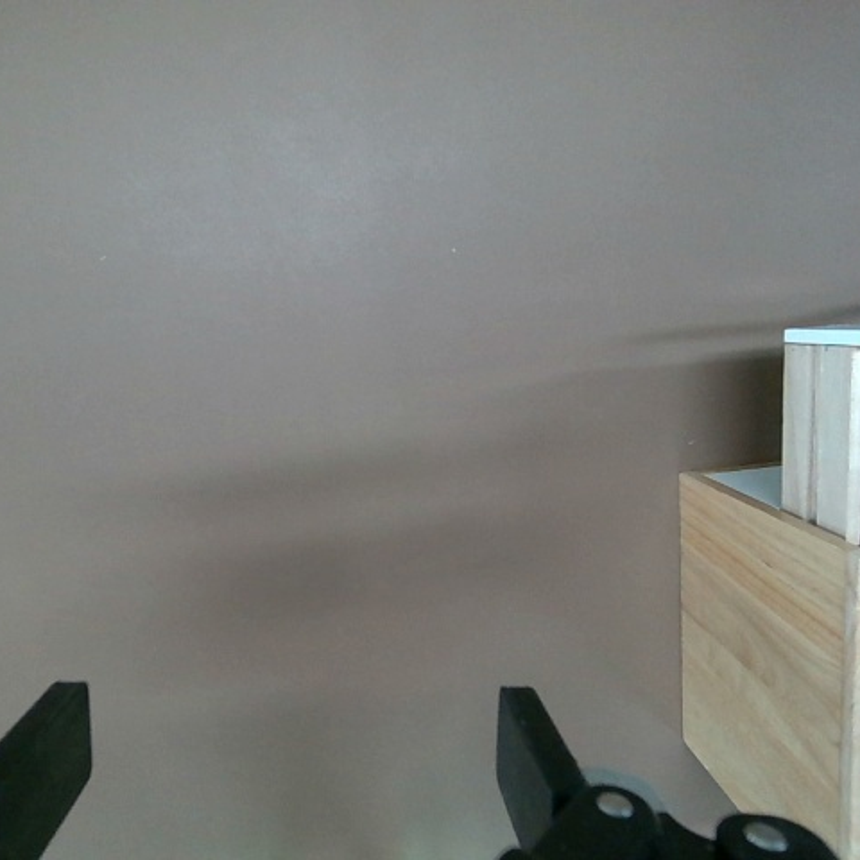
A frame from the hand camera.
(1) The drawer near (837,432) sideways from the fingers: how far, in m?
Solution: For the drawer near (837,432): 0.314 metres right.
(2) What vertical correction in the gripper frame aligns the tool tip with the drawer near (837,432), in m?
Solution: It's 0.043 metres up in the gripper's frame.
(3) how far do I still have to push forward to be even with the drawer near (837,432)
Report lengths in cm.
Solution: I'd say 26.2 centimetres.
